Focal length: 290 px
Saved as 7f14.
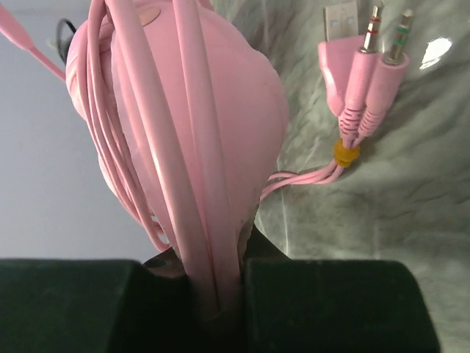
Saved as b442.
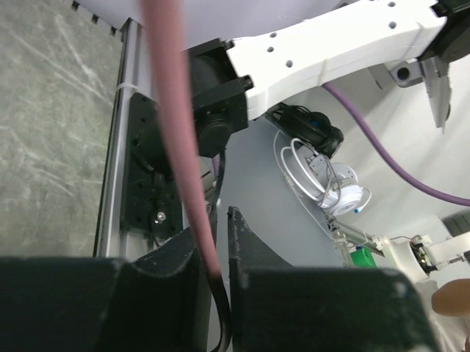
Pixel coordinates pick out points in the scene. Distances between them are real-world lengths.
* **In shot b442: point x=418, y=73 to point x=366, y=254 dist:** 43.9 cm
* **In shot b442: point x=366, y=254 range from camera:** 73.5 cm
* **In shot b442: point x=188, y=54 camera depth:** 26.2 cm
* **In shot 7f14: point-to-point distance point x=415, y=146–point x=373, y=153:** 1.9 cm
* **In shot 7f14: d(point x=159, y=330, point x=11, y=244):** 80.8 cm
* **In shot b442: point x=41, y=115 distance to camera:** 27.4 cm
